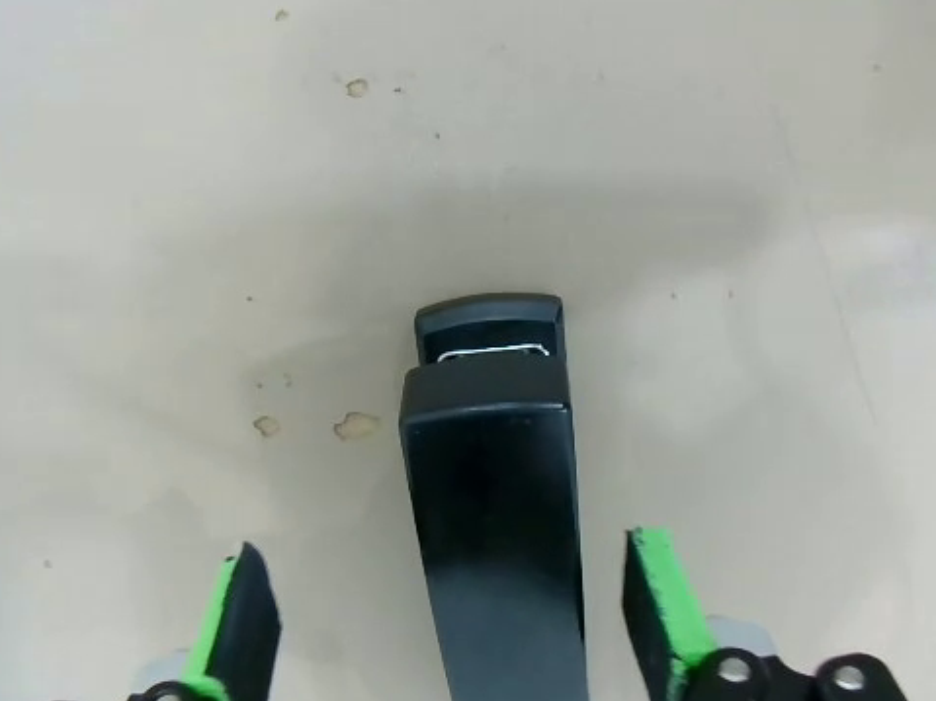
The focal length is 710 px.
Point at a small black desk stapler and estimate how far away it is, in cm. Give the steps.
Location: (489, 557)
Opposite edges: (421, 555), (579, 542)
Apparent size = √((579 − 421)² + (555 − 542)²) = 159 px
True size ≈ 2.6 cm
Depth = focal length × true size / apparent size = 710 × 2.6 / 159 = 11.6 cm
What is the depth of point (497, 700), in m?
0.13
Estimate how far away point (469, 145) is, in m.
0.15
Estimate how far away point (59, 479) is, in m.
0.17
